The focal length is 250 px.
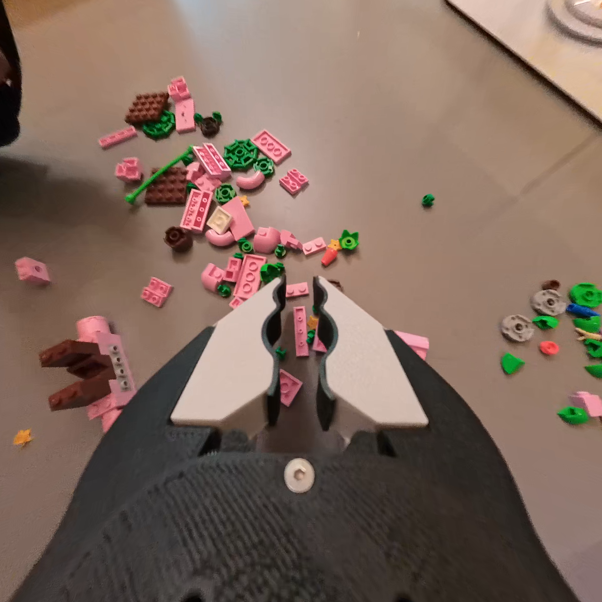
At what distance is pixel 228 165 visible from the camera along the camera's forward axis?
0.657ft

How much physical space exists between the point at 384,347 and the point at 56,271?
239mm

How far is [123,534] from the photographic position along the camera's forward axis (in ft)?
0.139

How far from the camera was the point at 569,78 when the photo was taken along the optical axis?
0.194 m

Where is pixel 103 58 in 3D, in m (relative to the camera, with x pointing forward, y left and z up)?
(0.247, 0.193, 0.237)

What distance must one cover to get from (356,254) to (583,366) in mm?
146

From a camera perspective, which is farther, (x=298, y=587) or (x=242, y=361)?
(x=242, y=361)

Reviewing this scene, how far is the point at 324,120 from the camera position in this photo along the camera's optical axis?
0.208 metres

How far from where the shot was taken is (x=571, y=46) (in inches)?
7.96

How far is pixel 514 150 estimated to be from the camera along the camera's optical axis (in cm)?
18.7

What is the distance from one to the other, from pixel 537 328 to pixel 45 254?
0.347 meters

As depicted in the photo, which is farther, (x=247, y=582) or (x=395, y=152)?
(x=395, y=152)

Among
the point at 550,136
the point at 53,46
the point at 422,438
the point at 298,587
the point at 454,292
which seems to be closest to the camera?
the point at 298,587

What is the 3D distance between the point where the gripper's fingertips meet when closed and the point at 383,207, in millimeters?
86

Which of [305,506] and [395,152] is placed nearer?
[305,506]

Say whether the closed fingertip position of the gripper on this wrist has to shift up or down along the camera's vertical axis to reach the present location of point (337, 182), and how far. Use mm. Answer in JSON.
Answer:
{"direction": "up", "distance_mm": 76}

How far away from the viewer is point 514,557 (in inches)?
1.59

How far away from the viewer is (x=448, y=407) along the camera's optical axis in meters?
0.067

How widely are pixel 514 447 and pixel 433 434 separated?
4.92 inches

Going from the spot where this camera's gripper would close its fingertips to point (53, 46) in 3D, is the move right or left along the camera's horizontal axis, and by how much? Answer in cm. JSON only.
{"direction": "left", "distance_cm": 25.3}

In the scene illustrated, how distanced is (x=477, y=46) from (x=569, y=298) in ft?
0.735

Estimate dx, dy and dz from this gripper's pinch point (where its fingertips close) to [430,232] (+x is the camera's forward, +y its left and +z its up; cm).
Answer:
(2.3, -9.0, 3.3)

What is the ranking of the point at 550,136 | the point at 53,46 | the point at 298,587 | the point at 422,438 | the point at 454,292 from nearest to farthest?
the point at 298,587, the point at 422,438, the point at 454,292, the point at 550,136, the point at 53,46

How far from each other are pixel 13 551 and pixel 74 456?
0.180 feet

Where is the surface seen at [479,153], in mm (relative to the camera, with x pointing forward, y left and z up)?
(189, -134, 110)

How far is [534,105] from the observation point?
7.69 inches

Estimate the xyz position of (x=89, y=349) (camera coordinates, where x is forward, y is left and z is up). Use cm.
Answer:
(14.3, 12.0, -2.8)
